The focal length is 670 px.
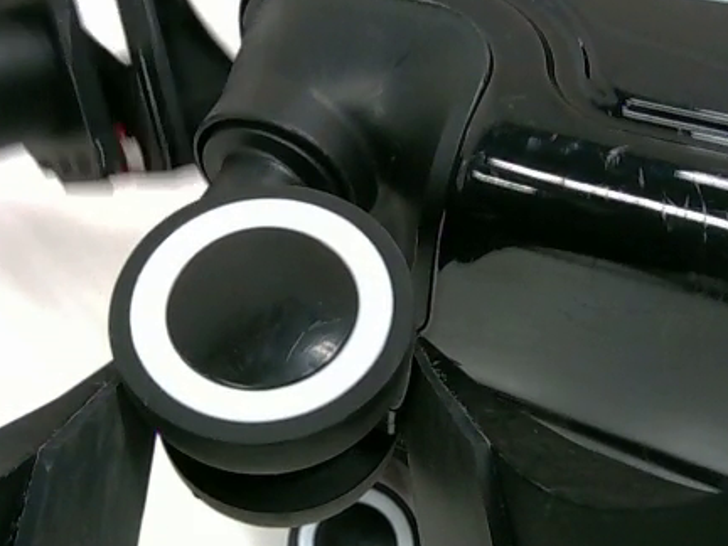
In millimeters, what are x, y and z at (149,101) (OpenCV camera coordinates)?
(-78, -62, 231)

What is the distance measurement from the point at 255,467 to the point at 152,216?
35.3cm

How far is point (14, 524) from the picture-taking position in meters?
0.069

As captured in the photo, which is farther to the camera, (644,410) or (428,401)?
(644,410)

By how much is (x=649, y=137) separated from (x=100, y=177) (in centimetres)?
20.2

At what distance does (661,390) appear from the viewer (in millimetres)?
156

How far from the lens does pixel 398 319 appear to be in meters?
0.113

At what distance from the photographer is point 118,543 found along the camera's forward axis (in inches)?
4.25

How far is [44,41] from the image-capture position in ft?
0.719

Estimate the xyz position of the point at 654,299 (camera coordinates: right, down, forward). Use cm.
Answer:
(5.8, 0.5, 13.9)

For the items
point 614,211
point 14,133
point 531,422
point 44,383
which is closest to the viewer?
point 531,422

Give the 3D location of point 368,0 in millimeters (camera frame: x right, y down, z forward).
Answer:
(1, -67, 162)

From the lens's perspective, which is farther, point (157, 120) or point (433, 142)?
point (157, 120)

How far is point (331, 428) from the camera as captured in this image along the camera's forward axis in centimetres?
10.3

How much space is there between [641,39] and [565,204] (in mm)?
46

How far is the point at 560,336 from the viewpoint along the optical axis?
0.153 metres

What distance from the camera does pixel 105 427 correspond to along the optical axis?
101mm

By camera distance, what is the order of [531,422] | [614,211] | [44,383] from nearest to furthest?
[531,422]
[614,211]
[44,383]

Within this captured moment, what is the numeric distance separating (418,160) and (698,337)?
0.068 metres

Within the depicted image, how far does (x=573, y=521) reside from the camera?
0.184 ft

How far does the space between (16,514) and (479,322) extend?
0.109 m

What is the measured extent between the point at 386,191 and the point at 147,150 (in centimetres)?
12.8

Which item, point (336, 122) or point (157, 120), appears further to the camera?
point (157, 120)
